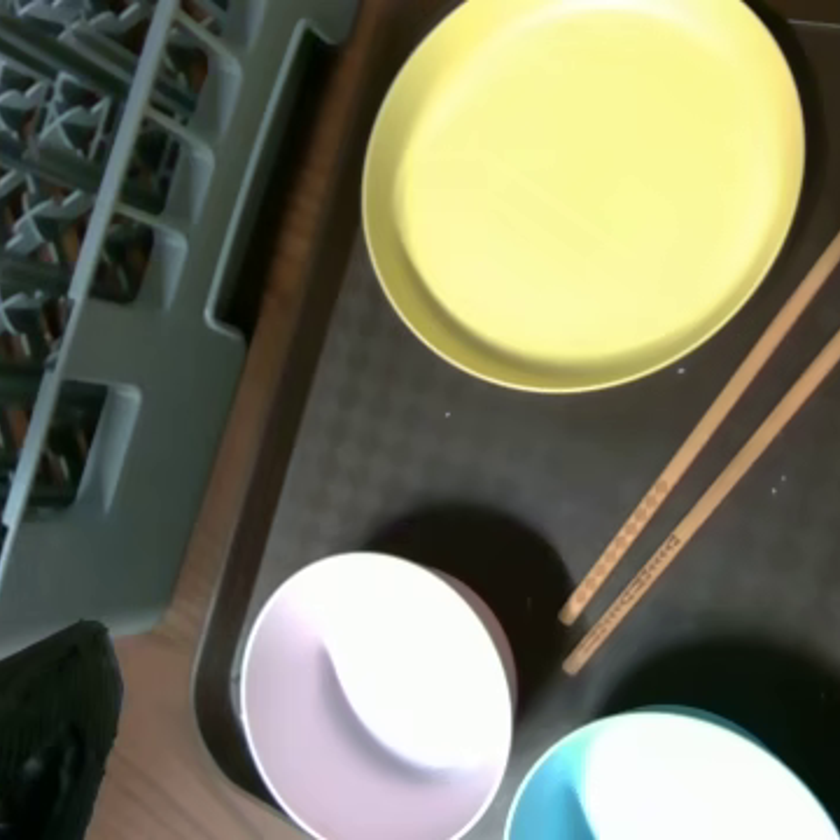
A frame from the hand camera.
<question>What's the hand-relative offset to the yellow plate seen at 584,171? Measure in cm.</question>
<answer>Right by 4.3 cm, then up by 3.2 cm, then forward by 27.2 cm</answer>
<question>How far must the arm move sideways so the gripper is aligned with the light blue bowl seen at 558,792? Measure in cm.</question>
<answer>Right by 2.9 cm</answer>
<question>How far are the gripper fingertips from the white bowl seen at 376,668? Measure in cm.</question>
<answer>26.8 cm</answer>
<question>If the end effector travels 29 cm straight along where it's pointed, does it stop short of the light blue bowl seen at 558,792? Return a boolean.</question>
<answer>False</answer>
<question>From the wrist camera's point of view, how high or low is the light blue bowl seen at 558,792 relative to the gripper's aim? Measure in cm.</question>
<answer>Down by 18.0 cm</answer>
